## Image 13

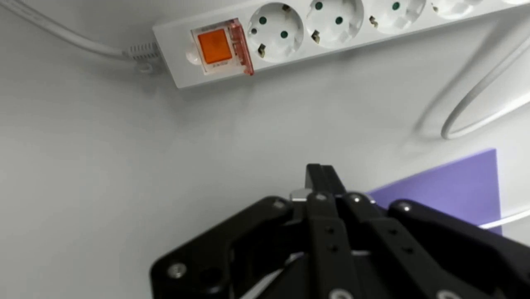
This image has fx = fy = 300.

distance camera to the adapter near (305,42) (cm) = 22.6
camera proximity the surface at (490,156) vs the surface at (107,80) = surface at (107,80)
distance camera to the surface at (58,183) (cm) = 33.9
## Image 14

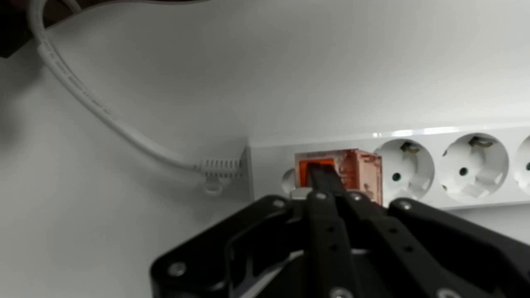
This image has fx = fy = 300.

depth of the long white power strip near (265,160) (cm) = 17.8
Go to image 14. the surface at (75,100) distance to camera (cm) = 20.4
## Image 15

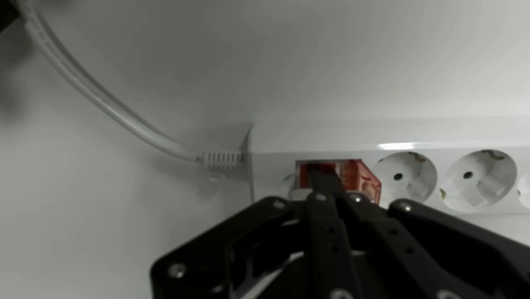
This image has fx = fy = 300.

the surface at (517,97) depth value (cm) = 19.8
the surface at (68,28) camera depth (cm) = 18.2
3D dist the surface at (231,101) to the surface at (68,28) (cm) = 10.5
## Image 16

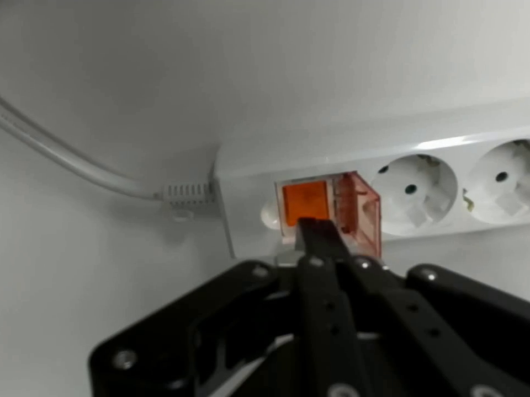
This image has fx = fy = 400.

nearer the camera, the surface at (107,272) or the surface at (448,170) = surface at (448,170)
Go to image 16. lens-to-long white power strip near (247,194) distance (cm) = 19.2
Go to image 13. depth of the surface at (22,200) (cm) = 34.9
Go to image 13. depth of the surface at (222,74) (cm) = 23.9
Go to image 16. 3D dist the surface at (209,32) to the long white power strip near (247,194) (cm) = 7.9
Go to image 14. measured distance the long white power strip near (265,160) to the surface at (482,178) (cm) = 13.3
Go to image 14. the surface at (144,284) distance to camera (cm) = 7.8
